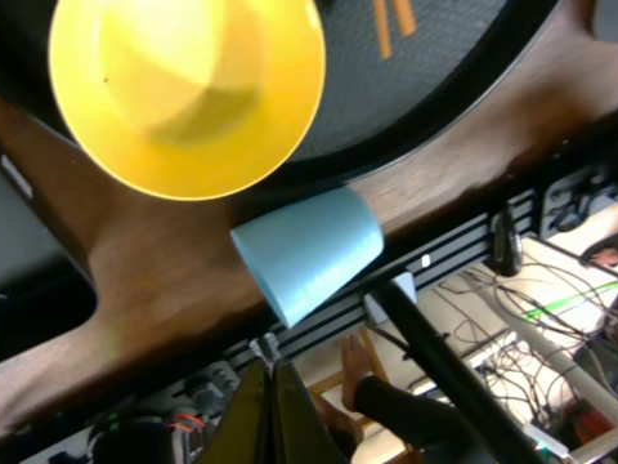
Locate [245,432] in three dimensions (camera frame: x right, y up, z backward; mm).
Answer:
(-10, -30, -62)

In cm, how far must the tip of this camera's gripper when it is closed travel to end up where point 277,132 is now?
15.6

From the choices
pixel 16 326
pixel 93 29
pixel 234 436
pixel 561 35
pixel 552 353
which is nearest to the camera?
pixel 234 436

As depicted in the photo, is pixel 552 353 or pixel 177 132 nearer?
pixel 177 132

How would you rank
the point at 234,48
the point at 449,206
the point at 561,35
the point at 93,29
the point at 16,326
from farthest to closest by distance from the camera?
the point at 449,206 → the point at 561,35 → the point at 16,326 → the point at 234,48 → the point at 93,29

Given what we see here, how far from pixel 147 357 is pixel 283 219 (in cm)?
17.8

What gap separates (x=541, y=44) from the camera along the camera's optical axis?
310mm

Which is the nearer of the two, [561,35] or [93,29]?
[93,29]

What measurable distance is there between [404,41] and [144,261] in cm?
22.2

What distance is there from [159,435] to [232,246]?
166 millimetres

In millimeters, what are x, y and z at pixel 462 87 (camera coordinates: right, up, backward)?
(103, 98, -291)

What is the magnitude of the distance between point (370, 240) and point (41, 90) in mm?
199

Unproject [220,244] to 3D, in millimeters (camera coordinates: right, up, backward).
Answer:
(-64, -9, -299)

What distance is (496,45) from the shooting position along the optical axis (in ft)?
0.931

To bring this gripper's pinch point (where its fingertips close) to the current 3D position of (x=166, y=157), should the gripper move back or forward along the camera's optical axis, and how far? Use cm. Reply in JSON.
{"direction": "forward", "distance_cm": 12.8}

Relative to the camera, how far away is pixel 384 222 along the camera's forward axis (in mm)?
351

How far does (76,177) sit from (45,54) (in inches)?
2.68

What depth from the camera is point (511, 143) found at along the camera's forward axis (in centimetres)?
35.6

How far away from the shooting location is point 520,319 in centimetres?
147.7

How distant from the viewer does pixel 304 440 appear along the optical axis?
2.39 inches

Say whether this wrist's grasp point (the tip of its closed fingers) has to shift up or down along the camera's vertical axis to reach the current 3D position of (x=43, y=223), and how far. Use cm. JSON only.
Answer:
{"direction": "up", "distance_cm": 3.8}

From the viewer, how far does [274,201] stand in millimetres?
295

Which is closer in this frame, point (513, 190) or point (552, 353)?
point (513, 190)

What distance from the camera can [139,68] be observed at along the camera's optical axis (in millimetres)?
206

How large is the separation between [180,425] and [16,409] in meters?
0.132

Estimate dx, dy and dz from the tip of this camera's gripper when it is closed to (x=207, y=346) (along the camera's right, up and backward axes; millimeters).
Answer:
(-76, -61, -248)

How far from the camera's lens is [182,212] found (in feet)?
0.893
